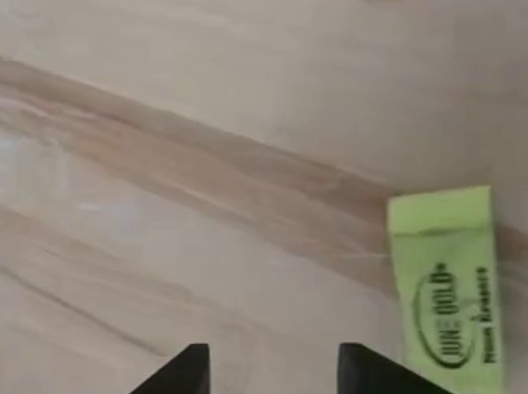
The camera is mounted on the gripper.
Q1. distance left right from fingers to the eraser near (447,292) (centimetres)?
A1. From here, 3.7 centimetres right.

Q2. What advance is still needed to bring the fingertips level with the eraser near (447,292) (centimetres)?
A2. That'd be 0.6 centimetres.

